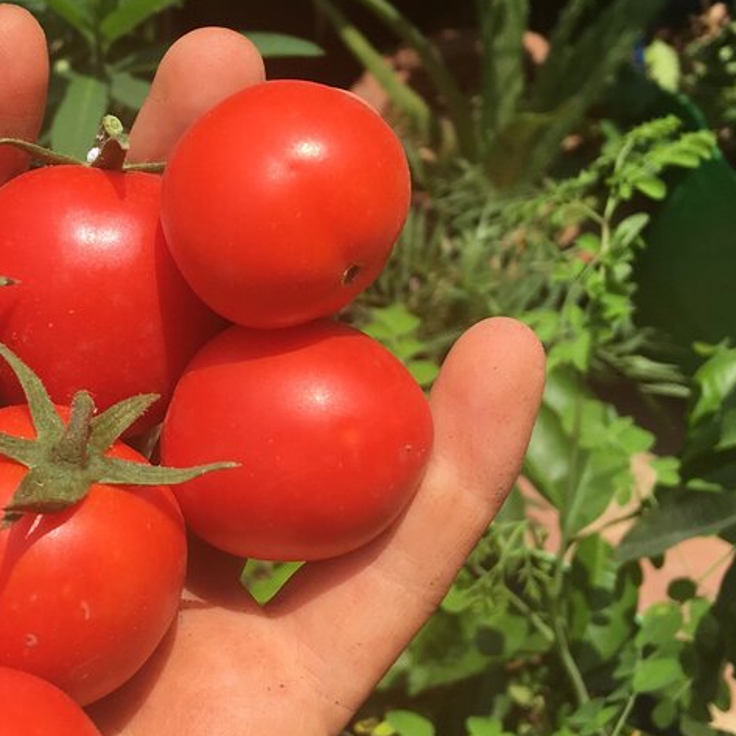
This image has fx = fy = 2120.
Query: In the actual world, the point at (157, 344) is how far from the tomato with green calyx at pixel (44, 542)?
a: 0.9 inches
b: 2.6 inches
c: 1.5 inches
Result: c
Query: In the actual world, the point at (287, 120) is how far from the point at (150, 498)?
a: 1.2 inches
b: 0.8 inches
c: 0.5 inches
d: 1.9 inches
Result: d
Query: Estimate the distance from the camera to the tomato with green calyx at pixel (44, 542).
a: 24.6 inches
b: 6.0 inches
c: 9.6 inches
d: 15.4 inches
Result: c
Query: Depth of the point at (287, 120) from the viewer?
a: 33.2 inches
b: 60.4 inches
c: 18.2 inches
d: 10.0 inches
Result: d
